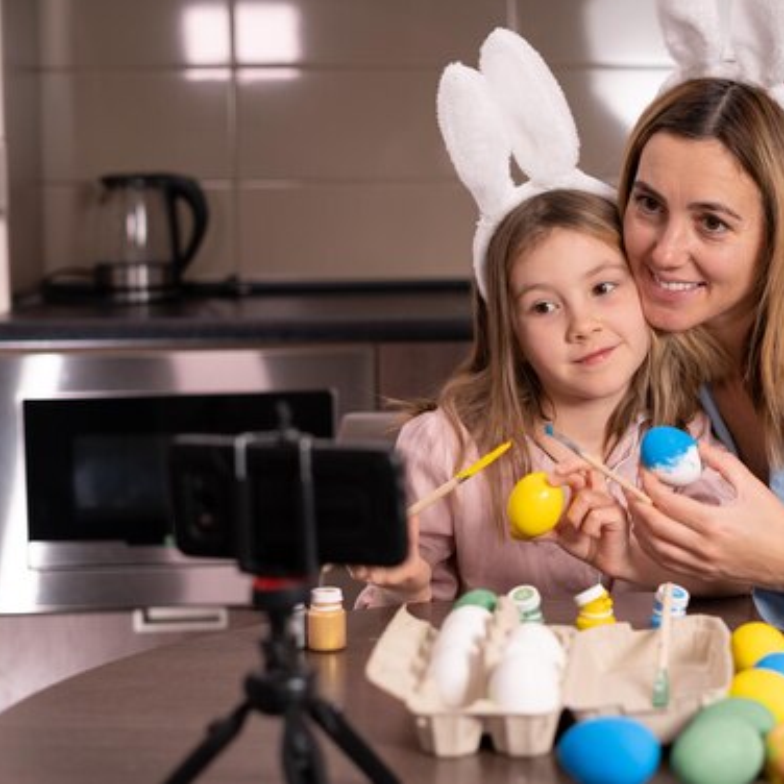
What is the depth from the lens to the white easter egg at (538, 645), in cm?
132.7
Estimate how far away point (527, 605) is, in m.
1.525
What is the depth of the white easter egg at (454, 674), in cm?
132.4
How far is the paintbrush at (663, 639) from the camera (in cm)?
135.4
